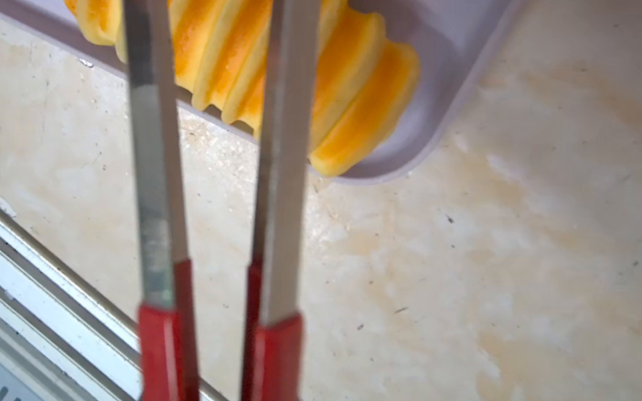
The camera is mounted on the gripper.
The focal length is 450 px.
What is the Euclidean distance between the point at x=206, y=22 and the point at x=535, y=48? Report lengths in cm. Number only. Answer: 12.9
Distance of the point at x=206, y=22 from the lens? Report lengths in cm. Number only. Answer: 14.4
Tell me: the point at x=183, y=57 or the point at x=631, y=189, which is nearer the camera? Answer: point at x=183, y=57
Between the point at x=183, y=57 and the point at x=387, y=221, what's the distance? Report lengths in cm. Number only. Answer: 12.1
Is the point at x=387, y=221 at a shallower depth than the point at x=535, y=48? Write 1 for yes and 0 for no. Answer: 0
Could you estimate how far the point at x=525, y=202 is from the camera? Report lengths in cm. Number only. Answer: 21.9
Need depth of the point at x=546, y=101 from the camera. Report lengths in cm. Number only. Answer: 20.1
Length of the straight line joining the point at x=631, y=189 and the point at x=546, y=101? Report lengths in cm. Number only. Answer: 4.8
